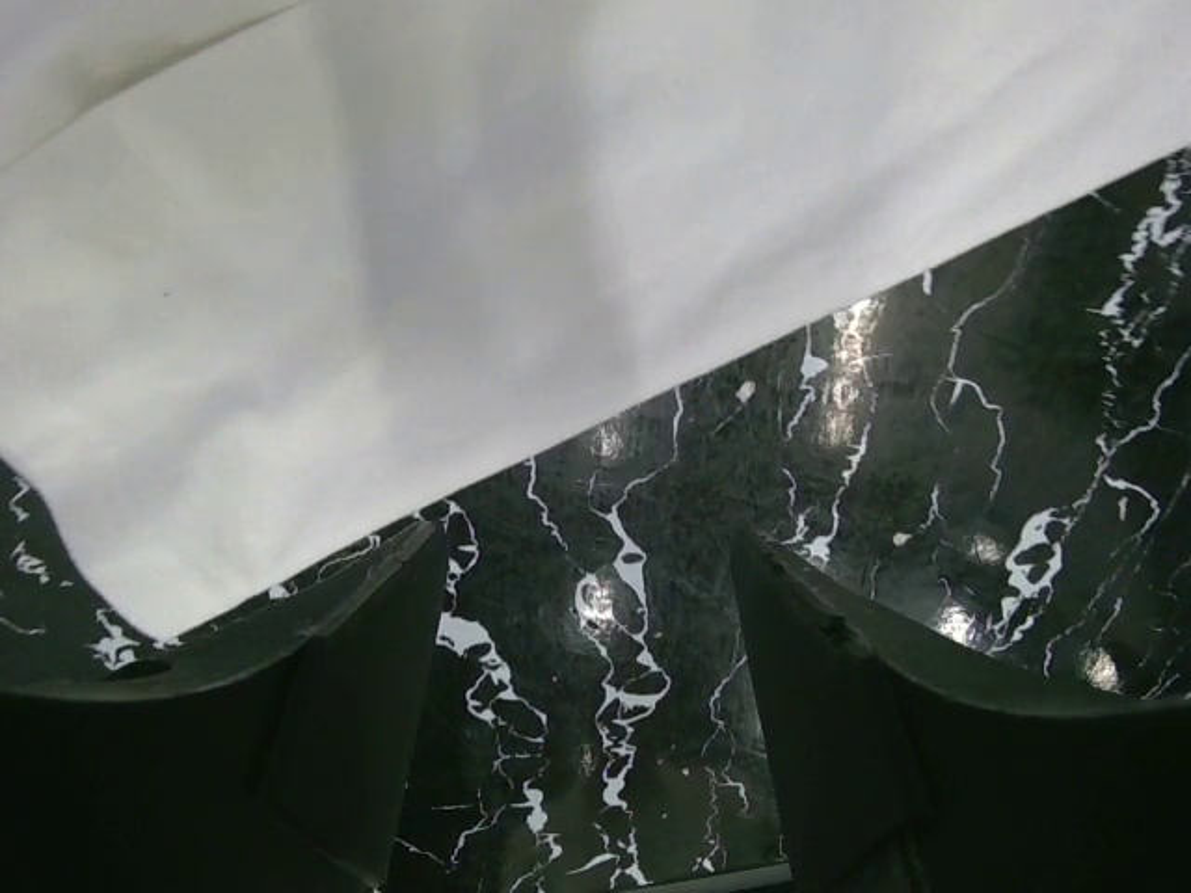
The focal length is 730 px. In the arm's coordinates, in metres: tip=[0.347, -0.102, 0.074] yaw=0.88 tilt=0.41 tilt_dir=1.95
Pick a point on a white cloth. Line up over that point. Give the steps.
White cloth: at (341, 252)
Going straight down, the gripper lands at: (545, 416)
Gap right in the picture ≈ -0.048 m
Gap up in the picture ≈ 0.047 m
Picture right, in the arm's axes = (cos(yaw), sin(yaw)) = (cos(0.88), sin(0.88)) = (0.637, 0.771)
Picture up, in the arm's axes = (-sin(yaw), cos(yaw)) = (-0.771, 0.637)
Move = gap right × picture right + gap up × picture up = -0.048 × (0.637, 0.771) + 0.047 × (-0.771, 0.637) = (-0.067, -0.007) m
New position = tip + move = (0.347, -0.102) + (-0.067, -0.007) = (0.280, -0.109) m
Length of the move = √((-0.067)² + (-0.007)²) = 0.067 m
Lined up to begin with (within 0.02 m)? 0.067 ≥ 0.02, so no
